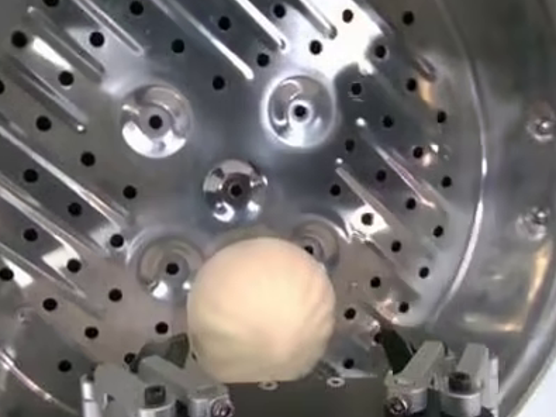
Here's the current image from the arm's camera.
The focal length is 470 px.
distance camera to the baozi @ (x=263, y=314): 20.2 centimeters
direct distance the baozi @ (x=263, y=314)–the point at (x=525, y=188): 13.7 centimeters
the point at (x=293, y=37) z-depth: 22.7 centimeters
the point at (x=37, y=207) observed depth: 21.1 centimeters
